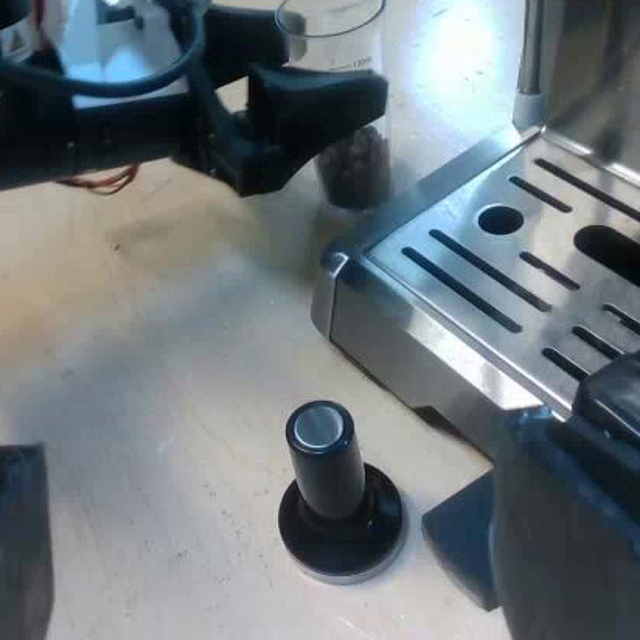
the black knob seen at (336, 493) width: 4.6 centimeters
the metal steam wand seen at (530, 19) z-depth: 38.8 centimeters
